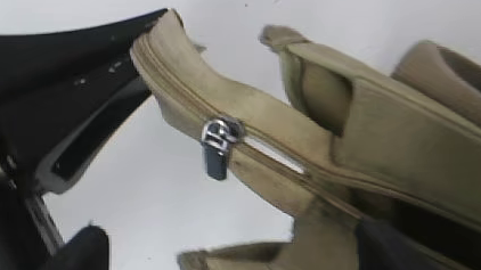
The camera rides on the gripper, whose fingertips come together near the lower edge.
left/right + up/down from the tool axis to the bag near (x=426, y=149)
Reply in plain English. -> It needs 5.2 cm right and 1.2 cm up.
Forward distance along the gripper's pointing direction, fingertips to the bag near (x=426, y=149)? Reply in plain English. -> I'd say 3.5 cm.
